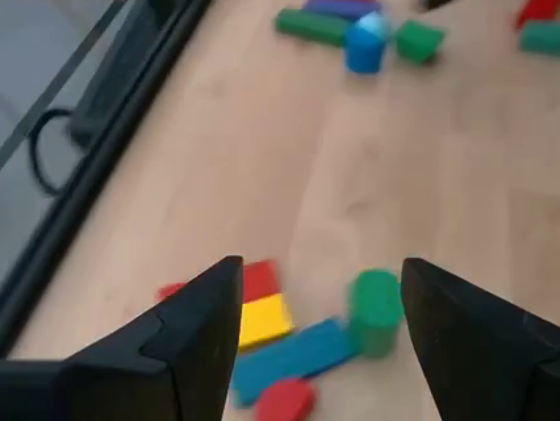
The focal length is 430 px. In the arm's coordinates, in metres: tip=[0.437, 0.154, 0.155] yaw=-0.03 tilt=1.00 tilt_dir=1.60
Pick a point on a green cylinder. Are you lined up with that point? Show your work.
Green cylinder: pixel (376, 307)
Going straight down, the gripper lands at: (333, 412)
Gap right in the picture: about 0.024 m
Gap up in the picture: about 0.034 m
Picture right, in the arm's axes = (cos(yaw), sin(yaw)) = (cos(-0.03), sin(-0.03)) = (1.000, -0.030)
Picture up, in the arm's axes = (-sin(yaw), cos(yaw)) = (0.030, 1.000)
Move = gap right * picture right + gap up * picture up = 0.024 * (1.000, -0.030) + 0.034 * (0.030, 1.000) = (0.025, 0.033) m
Target = tip + move = (0.437, 0.154) + (0.025, 0.033) = (0.462, 0.187) m
Length of the move = sqrt(0.025^2 + 0.033^2) = 0.041 m
Lined up (within 0.02 m)? 0.041 >= 0.02, so no
